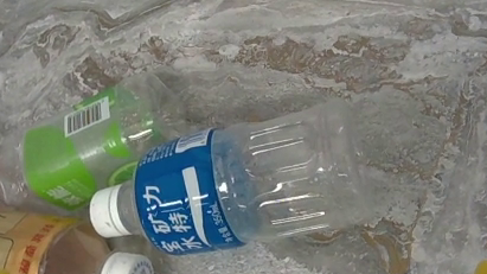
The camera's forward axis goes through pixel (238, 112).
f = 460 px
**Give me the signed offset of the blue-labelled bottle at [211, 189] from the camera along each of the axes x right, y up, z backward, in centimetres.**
(-1.3, -3.8, -23.1)

